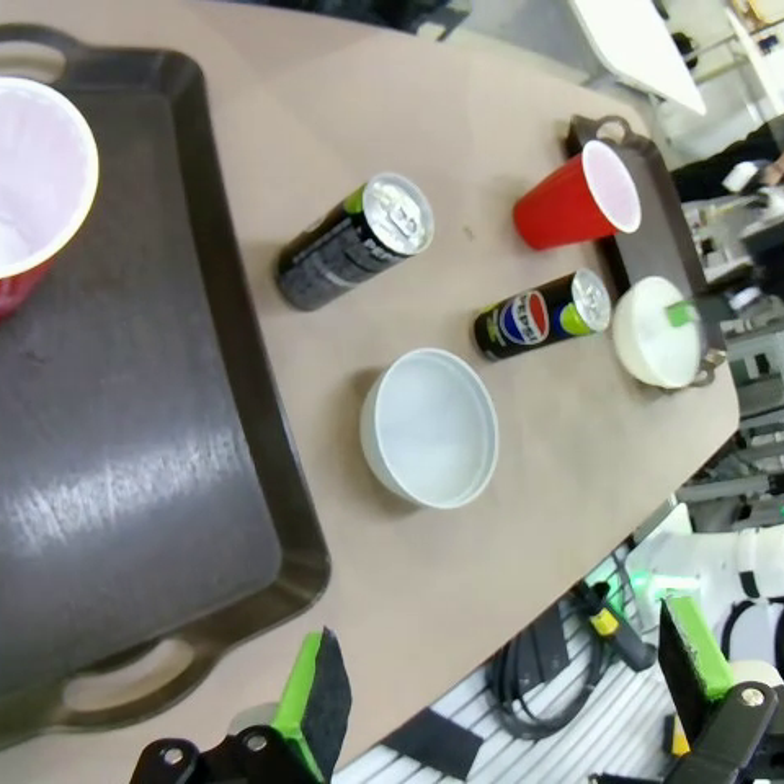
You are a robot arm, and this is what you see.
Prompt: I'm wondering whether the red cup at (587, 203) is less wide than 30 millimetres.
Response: no

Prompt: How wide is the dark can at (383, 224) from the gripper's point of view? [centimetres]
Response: 4.9 centimetres

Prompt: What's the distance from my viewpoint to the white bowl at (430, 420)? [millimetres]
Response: 470 millimetres

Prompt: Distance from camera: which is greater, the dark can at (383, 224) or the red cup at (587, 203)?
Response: the red cup

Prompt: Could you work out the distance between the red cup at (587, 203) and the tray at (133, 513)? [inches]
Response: 18.2 inches

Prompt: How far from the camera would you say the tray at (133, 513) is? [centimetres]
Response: 30.7 centimetres

